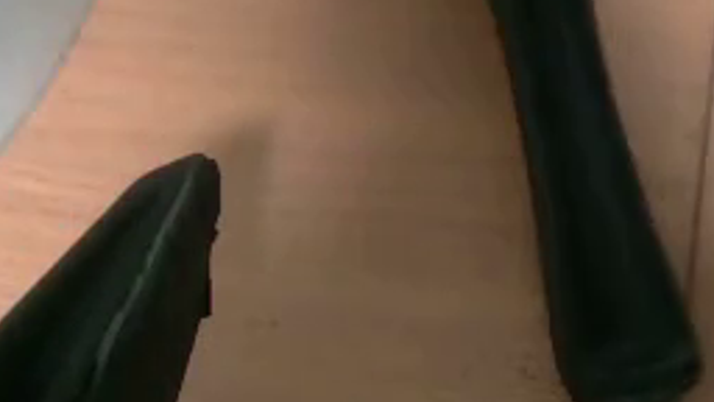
Which sits further from the lens, pixel column 146, row 1 or the black spoon near column 548, row 101?
pixel column 146, row 1
Depth of pixel column 486, row 383 from the viewer?
6.3 in
Between pixel column 344, row 87 and pixel column 667, row 305, which is at greater depth?
pixel column 344, row 87
Pixel column 146, row 1 and the black spoon near column 548, row 101: distance?
3.4 in
